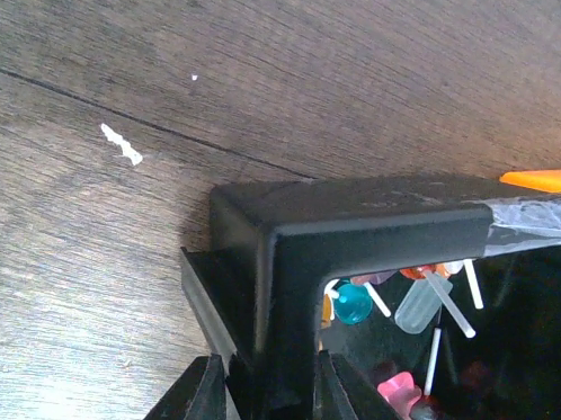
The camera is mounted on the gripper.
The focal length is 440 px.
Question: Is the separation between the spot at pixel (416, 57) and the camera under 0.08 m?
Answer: no

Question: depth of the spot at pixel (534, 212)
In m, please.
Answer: 0.091 m

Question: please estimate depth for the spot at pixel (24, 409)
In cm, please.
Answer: 13.4 cm

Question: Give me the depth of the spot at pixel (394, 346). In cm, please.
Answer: 16.9 cm

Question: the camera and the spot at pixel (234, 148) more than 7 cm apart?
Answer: yes

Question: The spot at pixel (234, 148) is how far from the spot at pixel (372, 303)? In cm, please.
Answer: 7.4 cm

